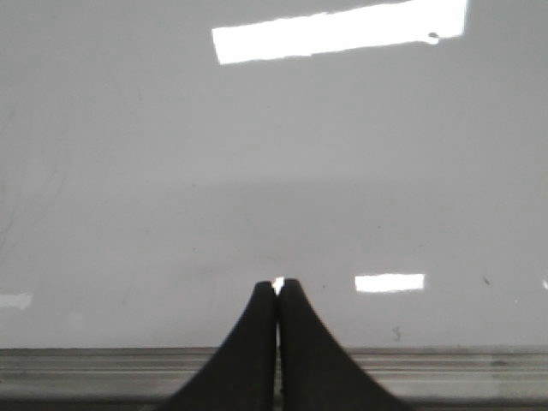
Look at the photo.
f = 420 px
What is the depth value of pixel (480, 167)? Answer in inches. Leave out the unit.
6.8
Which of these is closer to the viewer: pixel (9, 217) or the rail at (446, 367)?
rail at (446, 367)
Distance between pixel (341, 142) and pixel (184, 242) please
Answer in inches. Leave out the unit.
3.1
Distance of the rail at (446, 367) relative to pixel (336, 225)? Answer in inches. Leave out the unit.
2.7
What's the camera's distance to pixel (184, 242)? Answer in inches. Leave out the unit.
7.1
